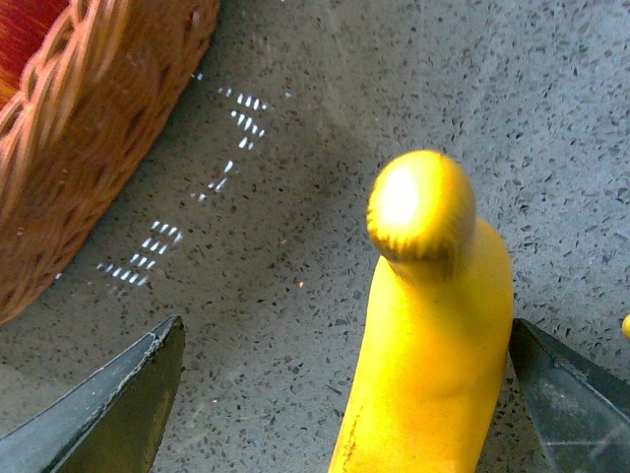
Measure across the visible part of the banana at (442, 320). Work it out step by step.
Physical span ≈ 3.3 cm
Edge pixels: (367, 309), (510, 330)
Apparent span = sqrt((510 - 367)^2 + (330 - 309)^2) = 145 px
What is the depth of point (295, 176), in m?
0.16
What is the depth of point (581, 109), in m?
0.13
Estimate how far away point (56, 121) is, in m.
0.10
